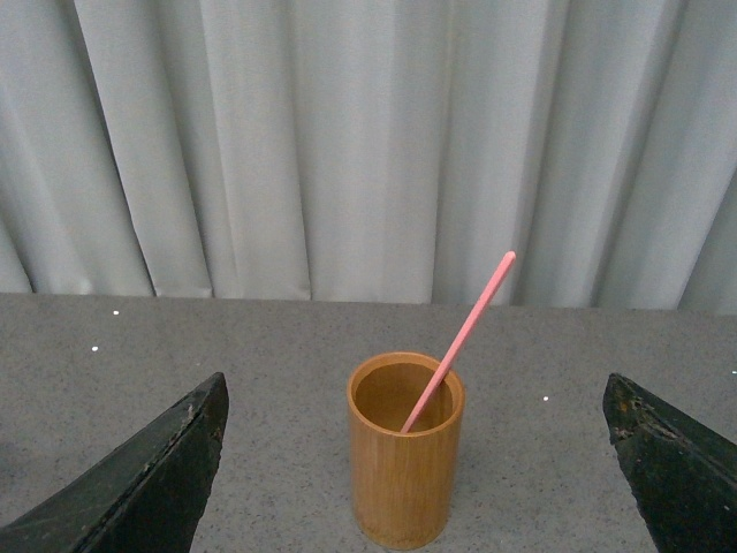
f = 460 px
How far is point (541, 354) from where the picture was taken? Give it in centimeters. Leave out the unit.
54.7
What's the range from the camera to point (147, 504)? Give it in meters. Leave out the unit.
0.071
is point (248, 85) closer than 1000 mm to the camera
Yes
